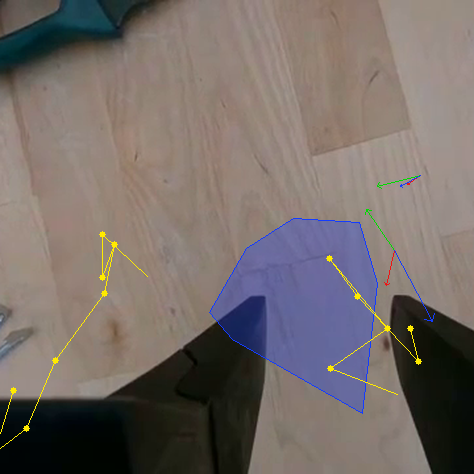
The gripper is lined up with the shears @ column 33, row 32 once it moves 13.7 centimeters to the left and 7.9 centimeters up.
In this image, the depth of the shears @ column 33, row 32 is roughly 21.1 centimeters.
